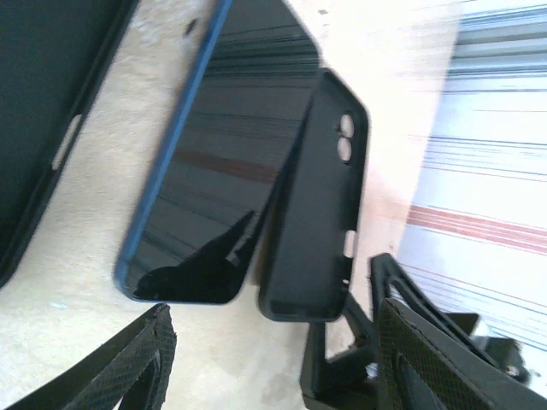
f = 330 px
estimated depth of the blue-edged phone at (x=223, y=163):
15.1cm.
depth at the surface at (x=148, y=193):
12.9cm.
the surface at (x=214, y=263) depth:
16.0cm.
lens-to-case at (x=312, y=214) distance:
22.3cm.
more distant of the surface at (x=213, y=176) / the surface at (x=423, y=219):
The surface at (x=423, y=219).
